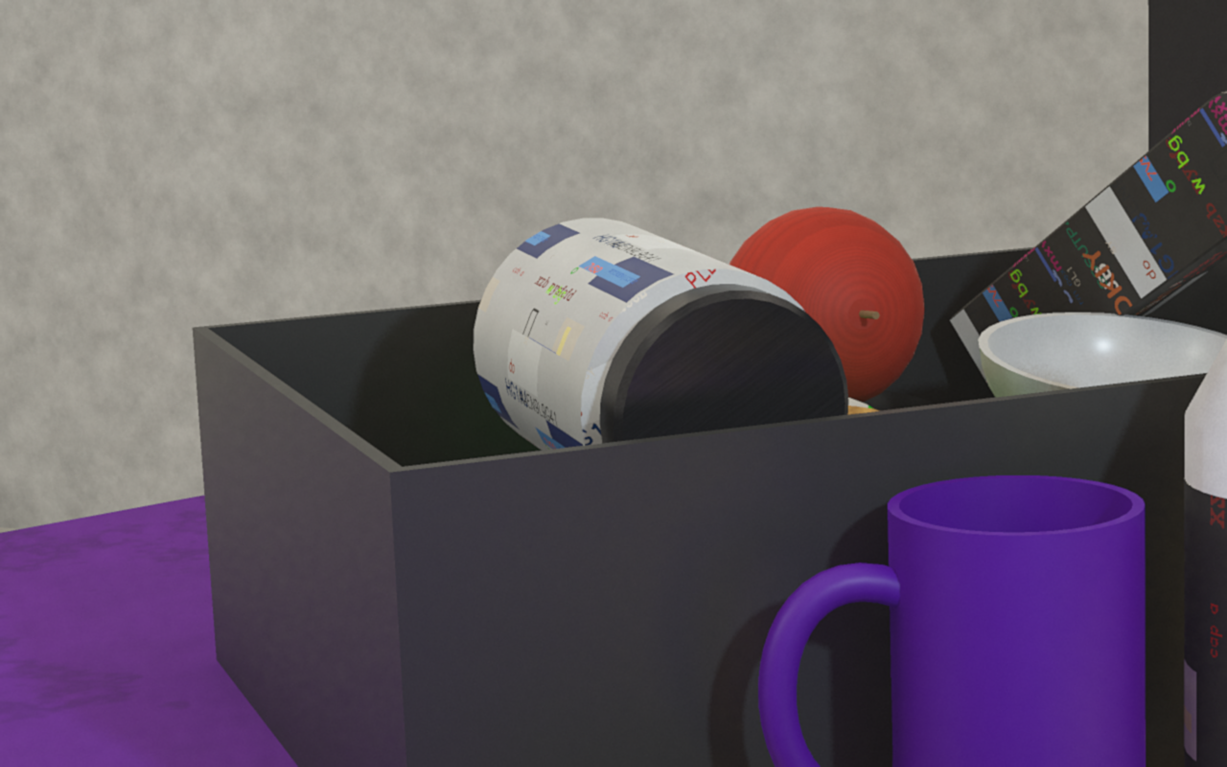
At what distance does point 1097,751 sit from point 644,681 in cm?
11.9

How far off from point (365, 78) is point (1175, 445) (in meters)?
3.206

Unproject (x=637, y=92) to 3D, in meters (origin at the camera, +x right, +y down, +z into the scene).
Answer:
(0.035, -0.417, 3.638)

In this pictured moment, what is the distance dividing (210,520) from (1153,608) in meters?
0.336

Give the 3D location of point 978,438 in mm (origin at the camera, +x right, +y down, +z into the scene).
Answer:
(100, 15, 698)

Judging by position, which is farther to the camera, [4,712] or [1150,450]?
[4,712]

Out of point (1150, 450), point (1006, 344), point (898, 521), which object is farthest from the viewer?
point (1006, 344)

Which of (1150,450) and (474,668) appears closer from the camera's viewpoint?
(474,668)

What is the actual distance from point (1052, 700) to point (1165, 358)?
25.2 centimetres

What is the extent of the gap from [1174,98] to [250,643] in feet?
2.751

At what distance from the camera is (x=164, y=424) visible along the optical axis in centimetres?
414.8

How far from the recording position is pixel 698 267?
710 millimetres

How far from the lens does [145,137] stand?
405.8cm

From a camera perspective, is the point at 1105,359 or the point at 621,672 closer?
the point at 621,672

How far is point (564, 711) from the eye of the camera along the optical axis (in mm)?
668

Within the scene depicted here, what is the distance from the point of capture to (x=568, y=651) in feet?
2.185

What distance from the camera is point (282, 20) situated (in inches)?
153.39

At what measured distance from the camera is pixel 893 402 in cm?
90.7

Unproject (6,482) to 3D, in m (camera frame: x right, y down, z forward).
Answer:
(-1.035, 0.169, 4.329)

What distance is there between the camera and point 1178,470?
722mm

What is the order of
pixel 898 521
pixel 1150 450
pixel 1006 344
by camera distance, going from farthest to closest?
pixel 1006 344 > pixel 1150 450 > pixel 898 521

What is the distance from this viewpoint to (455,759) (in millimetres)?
660

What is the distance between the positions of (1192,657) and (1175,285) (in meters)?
0.222
